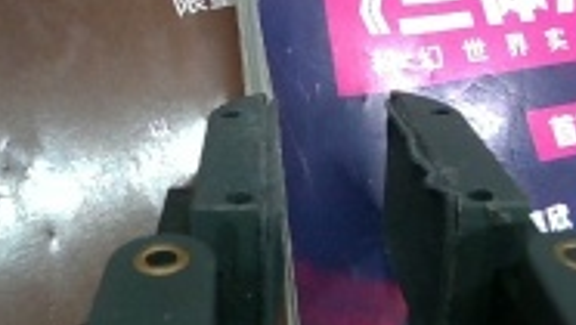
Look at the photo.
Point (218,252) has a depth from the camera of 7.2 cm.
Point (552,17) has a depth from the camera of 12.7 cm.
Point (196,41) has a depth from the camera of 12.2 cm.
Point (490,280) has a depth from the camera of 7.4 cm.
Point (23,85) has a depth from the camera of 11.1 cm.
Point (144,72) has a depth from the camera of 11.8 cm.
